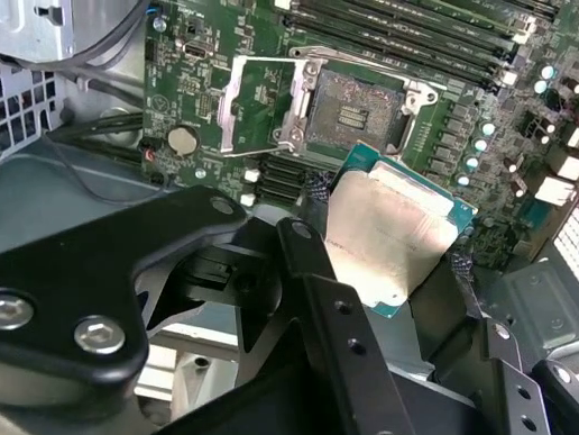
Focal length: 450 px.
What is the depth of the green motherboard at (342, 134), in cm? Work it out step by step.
Physical span ≈ 29.5 cm
Edges: (145, 134), (559, 134)
Apparent span = 559 - 145 = 414 px
Depth = focal length × physical span / apparent span = 450 × 29.5 / 414 = 32.1 cm
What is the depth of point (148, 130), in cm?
32.0
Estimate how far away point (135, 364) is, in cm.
6.3
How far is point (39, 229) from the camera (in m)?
0.26
